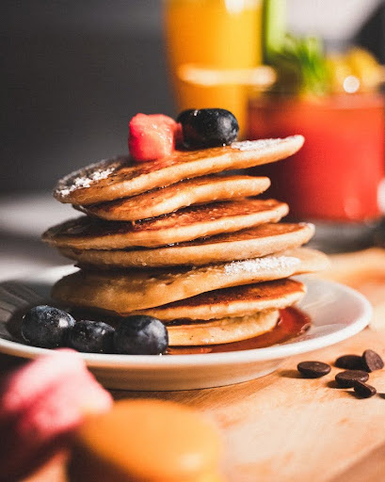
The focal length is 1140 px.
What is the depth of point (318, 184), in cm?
51.3
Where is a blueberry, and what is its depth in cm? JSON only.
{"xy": [208, 128], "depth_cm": 35.2}
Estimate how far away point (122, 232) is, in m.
0.330
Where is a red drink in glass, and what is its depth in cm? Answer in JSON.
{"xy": [326, 154], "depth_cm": 50.9}
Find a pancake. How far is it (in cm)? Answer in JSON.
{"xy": [178, 281], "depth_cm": 33.1}
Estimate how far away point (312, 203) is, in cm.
51.6
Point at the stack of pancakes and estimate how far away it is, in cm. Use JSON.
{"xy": [184, 243], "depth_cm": 33.5}
